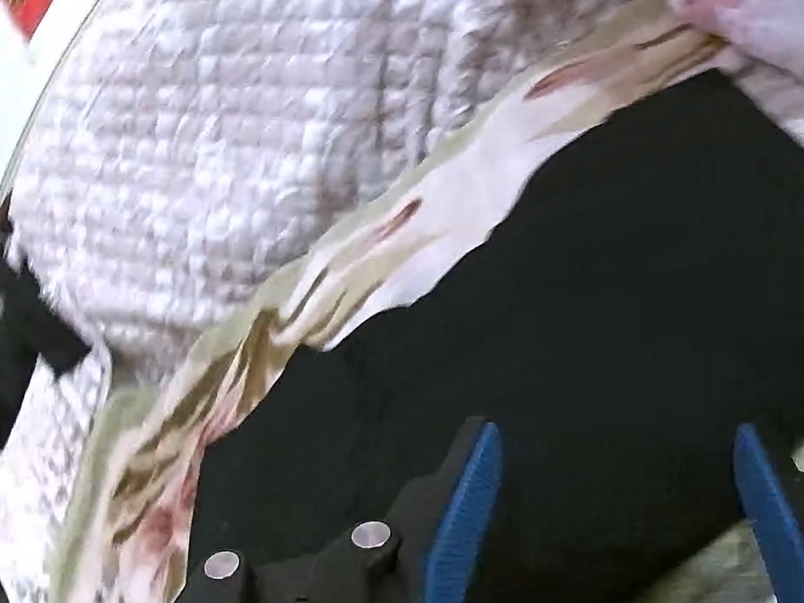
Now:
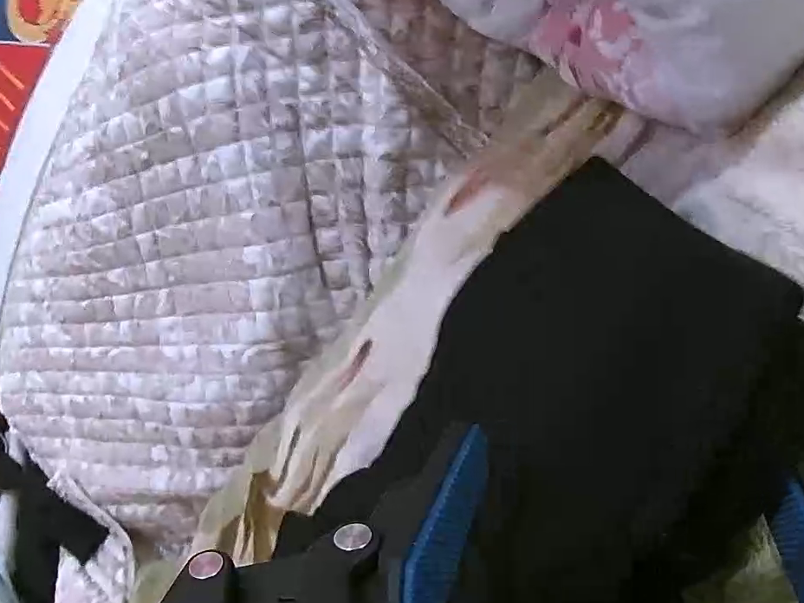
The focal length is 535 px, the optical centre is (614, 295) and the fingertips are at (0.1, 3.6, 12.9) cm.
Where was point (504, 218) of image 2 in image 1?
[593, 112]
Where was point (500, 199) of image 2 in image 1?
[592, 94]
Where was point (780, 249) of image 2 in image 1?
out of view
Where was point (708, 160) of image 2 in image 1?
out of view
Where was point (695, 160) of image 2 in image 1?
[791, 100]
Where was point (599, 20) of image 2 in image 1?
out of view
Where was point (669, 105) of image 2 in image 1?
[782, 47]
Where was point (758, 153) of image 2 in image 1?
out of view
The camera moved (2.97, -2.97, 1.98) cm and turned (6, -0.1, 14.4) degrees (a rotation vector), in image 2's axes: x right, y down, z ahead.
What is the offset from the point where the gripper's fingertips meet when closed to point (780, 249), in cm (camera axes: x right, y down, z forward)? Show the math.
Match in image 1: out of view, so can't triangulate
Depth ≈ 15.2 cm
Right of the camera ≈ 4.9 cm
Down from the camera ≈ -1.4 cm
Offset = (right, down, depth) - fingertips = (4.9, -1.4, 15.2) - (0.1, 3.6, 12.9) = (4.8, -5.0, 2.3) cm
Would closing now pinch that exact spot? no
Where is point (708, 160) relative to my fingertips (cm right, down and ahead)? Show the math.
Match in image 1: out of view, so can't triangulate
Depth ≈ 21.8 cm
Right of the camera ≈ 4.0 cm
Down from the camera ≈ -5.7 cm
Offset = (right, down, depth) - fingertips = (4.0, -5.7, 21.8) - (0.1, 3.6, 12.9) = (3.9, -9.3, 8.9) cm
Would closing now pinch that exact spot? no
